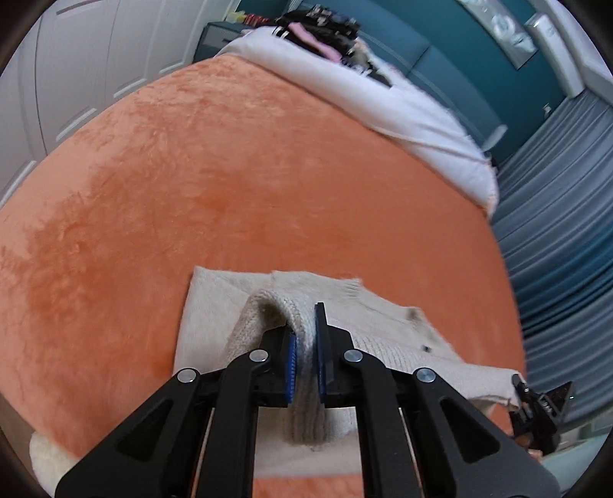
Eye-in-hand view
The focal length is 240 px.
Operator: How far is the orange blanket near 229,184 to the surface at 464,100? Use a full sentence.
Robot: Measured in 3D, the distance from the orange blanket near 229,184 to the surface at 464,100 is 1837 millimeters.
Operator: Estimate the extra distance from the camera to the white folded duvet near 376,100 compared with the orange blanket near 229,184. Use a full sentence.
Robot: The depth of the white folded duvet near 376,100 exceeds that of the orange blanket near 229,184 by 328 millimeters.
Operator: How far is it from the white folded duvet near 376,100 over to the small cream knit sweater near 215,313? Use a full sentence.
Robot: From the white folded duvet near 376,100 to the small cream knit sweater near 215,313 it is 780 millimeters.
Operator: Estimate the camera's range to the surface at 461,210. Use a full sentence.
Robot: From where the picture was taken, the surface at 461,210 is about 892 millimeters away.
